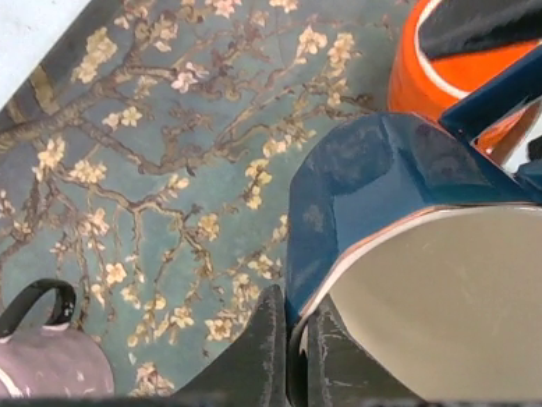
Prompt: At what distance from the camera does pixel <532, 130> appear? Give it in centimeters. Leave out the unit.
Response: 36.0

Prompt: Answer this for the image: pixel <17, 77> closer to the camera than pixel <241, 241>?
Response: No.

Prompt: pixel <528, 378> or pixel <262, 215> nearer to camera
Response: pixel <528, 378>

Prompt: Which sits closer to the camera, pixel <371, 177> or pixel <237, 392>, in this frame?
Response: pixel <237, 392>

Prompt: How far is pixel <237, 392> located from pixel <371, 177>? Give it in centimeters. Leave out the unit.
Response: 7.0

